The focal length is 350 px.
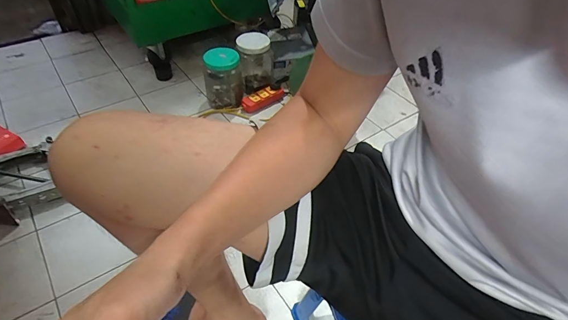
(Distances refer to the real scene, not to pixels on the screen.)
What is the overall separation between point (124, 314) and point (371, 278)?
0.284 metres

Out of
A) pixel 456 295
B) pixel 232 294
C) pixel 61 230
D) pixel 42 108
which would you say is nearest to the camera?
pixel 456 295

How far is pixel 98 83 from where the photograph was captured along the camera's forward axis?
120.4cm

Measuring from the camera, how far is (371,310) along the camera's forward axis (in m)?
0.399

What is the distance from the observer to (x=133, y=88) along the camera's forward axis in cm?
119.6

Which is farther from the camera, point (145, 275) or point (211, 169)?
point (211, 169)

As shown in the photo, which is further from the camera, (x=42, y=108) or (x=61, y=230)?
(x=42, y=108)

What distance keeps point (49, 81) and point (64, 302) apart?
0.796 meters

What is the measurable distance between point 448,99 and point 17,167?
1.028 m

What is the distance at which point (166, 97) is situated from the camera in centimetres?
119.7

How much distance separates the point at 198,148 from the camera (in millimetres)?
366

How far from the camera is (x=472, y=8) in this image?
198 mm

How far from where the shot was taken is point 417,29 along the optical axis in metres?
0.232

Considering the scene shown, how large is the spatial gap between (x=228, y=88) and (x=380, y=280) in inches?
33.15

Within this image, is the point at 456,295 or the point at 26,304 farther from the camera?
the point at 26,304

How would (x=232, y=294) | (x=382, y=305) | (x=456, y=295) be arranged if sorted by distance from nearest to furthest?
(x=456, y=295) → (x=382, y=305) → (x=232, y=294)

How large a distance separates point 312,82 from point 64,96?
3.525 feet

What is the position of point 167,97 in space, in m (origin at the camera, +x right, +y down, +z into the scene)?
(-0.409, -0.218, 1.200)

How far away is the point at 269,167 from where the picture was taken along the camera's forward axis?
32.2cm

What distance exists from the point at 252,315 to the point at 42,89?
1021 mm

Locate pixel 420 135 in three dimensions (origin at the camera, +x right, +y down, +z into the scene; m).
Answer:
(0.141, -0.025, 0.365)

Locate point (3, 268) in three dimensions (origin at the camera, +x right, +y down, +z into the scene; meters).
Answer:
(-0.597, 0.231, 0.710)

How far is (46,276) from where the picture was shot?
2.321 ft
